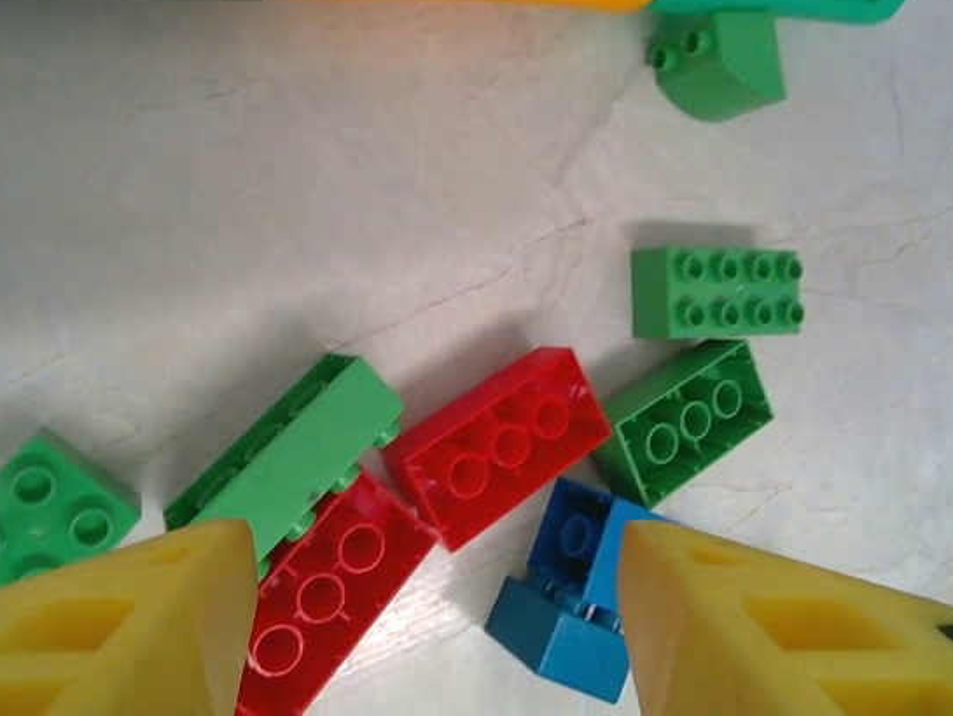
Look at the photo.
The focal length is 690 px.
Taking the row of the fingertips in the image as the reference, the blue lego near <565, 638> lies below it.
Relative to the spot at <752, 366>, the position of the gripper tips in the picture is lower.
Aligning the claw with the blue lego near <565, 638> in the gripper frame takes 3.8 centimeters to the right and 10.2 centimeters down.
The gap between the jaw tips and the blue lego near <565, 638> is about 12.7 centimeters.
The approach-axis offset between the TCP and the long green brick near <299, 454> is 6.7 centimeters.
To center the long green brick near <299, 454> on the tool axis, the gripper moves 3.3 centimeters to the left and 3.6 centimeters down.
